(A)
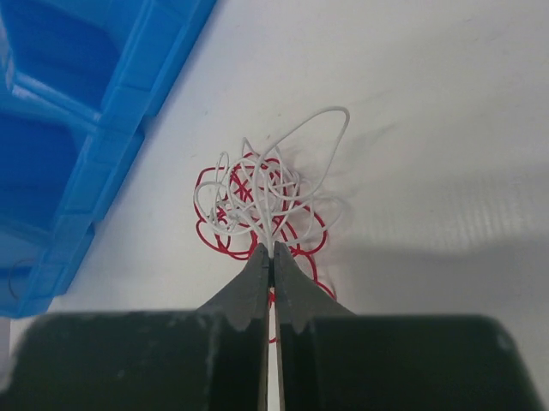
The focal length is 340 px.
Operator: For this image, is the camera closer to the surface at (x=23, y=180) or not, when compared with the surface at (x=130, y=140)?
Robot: nope
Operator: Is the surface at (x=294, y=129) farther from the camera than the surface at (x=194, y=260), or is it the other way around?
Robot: surface at (x=194, y=260)
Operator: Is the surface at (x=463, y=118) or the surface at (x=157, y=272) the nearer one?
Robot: surface at (x=463, y=118)
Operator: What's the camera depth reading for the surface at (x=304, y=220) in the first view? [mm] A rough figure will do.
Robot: 208
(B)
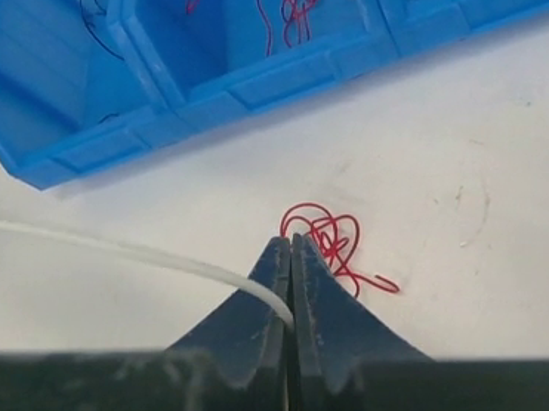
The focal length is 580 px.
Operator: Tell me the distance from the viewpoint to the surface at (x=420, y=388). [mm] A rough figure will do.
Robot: 33
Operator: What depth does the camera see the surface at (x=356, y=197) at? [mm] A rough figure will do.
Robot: 361
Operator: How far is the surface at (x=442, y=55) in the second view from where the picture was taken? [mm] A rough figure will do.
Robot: 372
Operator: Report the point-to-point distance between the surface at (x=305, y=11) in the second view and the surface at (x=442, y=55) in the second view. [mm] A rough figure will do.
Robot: 124
